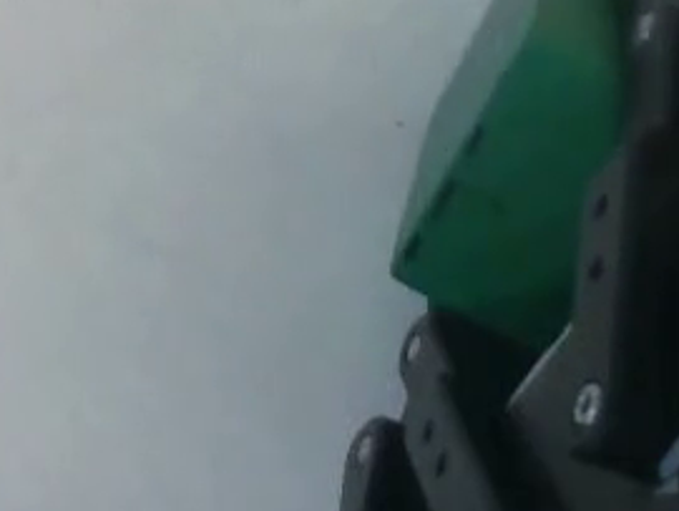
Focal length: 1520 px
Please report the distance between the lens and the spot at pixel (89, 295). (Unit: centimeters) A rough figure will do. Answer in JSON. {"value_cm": 32}
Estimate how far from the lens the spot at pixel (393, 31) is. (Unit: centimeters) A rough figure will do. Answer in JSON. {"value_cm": 27}
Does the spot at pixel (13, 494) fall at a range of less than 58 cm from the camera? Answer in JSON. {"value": true}
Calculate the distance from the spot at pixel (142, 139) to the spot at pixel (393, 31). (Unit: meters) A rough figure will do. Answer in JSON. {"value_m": 0.06}
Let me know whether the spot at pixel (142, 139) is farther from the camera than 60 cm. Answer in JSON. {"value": false}
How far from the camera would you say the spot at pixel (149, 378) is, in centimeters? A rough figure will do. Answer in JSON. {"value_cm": 33}
